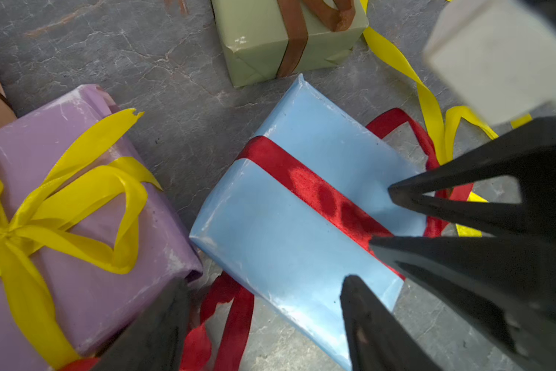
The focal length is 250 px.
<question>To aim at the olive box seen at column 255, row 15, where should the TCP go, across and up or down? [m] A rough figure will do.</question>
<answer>left: 0.00 and up: 0.09</answer>
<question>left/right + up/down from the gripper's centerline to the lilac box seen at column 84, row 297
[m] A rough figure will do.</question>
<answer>left: 0.09 and down: 0.04</answer>
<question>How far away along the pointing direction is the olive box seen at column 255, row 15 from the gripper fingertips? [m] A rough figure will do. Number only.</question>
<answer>0.18</answer>
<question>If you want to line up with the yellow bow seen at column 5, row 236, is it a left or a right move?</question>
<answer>left</answer>
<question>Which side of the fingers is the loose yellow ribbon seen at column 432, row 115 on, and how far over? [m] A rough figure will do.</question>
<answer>right: 0.20</answer>
